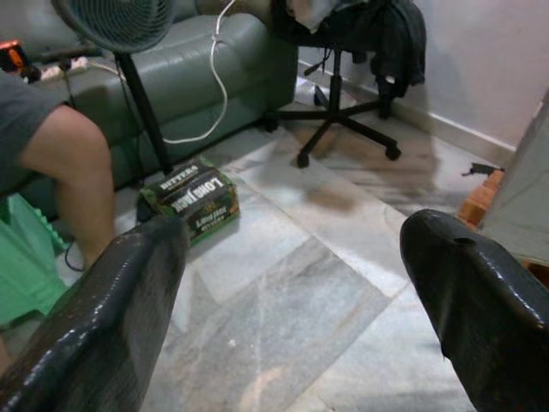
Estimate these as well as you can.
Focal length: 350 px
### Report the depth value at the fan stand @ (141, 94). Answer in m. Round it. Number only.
0.93

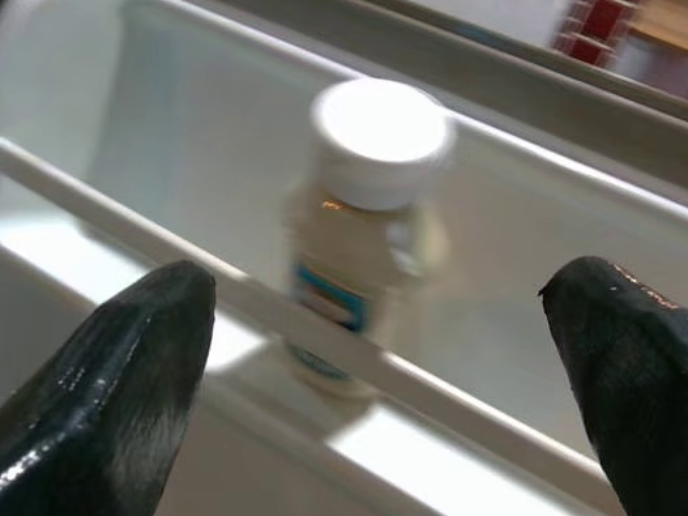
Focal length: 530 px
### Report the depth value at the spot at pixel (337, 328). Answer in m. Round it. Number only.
0.17

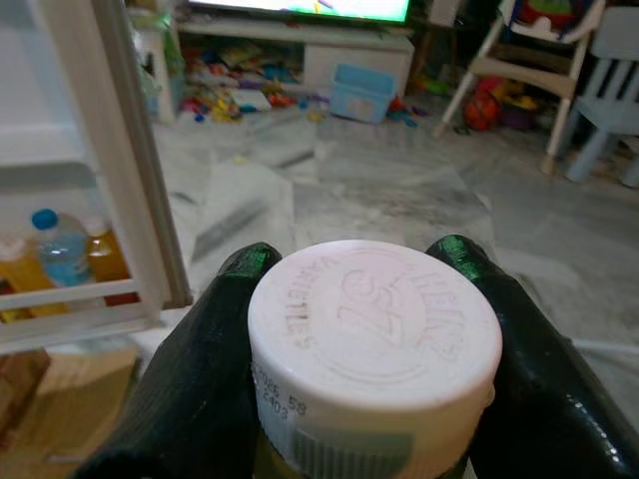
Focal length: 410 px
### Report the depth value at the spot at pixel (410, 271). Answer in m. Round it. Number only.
0.07

